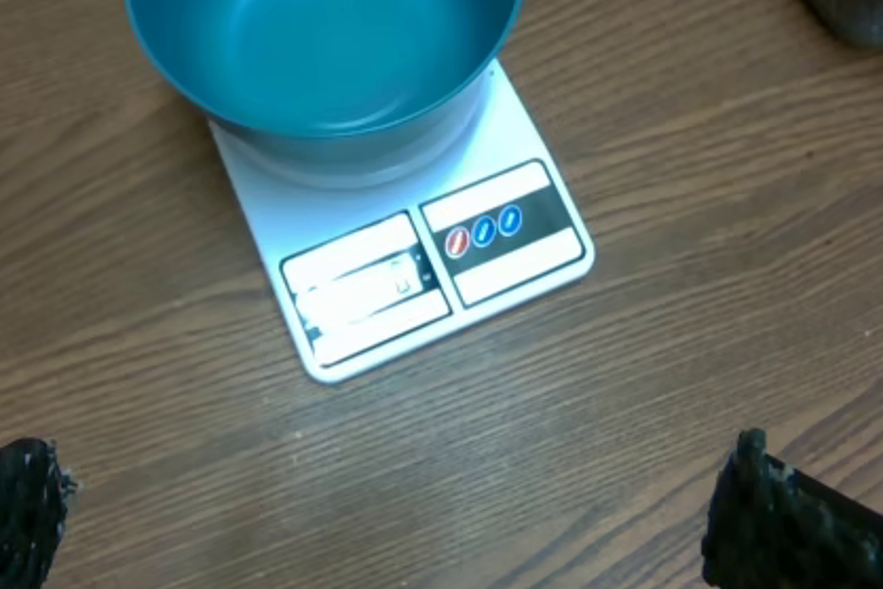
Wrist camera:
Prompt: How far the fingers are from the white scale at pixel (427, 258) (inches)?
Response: 9.3 inches

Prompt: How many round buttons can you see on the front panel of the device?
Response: There are three round buttons.

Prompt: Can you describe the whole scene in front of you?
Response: A blue bowl sits on a white digital kitchen scale, which rests on a brown wood-grain surface. Your two dark gripper fingers show at the lower left and lower right, and part of a dark object is visible in the top right corner.

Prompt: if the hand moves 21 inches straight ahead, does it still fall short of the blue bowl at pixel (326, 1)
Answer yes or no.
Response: no

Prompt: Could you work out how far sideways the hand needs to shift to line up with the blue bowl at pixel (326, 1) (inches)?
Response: 1.4 inches to the left

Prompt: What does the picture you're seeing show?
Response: It shows kitchenware on a wooden surface, with dark gripper fingers at the lower corners.

